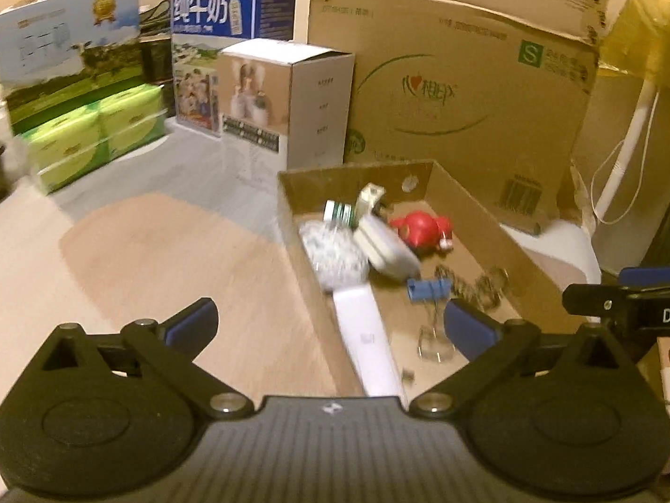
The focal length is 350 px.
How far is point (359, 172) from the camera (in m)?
0.418
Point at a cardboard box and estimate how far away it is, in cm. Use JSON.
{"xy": [282, 94], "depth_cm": 37.5}
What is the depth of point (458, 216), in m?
0.410
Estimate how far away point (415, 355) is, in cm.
27.3
